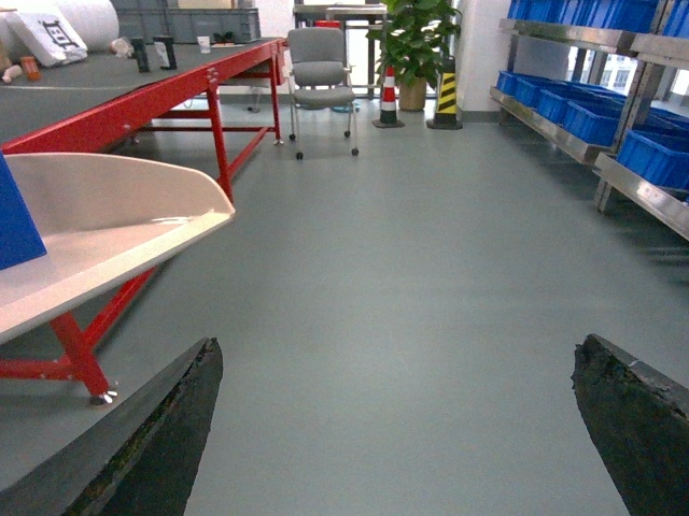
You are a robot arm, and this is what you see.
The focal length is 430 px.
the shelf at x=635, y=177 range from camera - 1.984 m.
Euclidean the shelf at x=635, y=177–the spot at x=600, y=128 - 0.631 m.
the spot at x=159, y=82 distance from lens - 1.700 m.
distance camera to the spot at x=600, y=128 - 2.468 m.
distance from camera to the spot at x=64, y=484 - 0.060 m.
